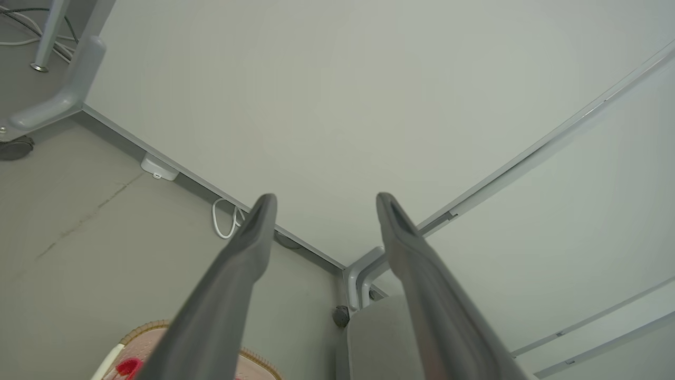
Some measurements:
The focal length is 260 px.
Comparing how far the spot at (464, 87) and the spot at (285, 238) are from the camera, the farther is the spot at (285, 238).
From the viewpoint of this photo, the spot at (506, 35) is 574 mm away.
Looking at the spot at (598, 270) and the spot at (533, 134), what sits nearer the lens is the spot at (533, 134).
The distance from the camera to the spot at (194, 21) is 522 mm.
As far as I can tell, the spot at (218, 100) is 611 mm from the camera.
The actual distance between the spot at (464, 87) and the spot at (285, 238) is close to 727 mm.
The distance of the spot at (598, 270) from the spot at (506, 35) is about 1138 mm.
The estimated distance from the spot at (533, 134) to the spot at (218, 100) is 847 mm.
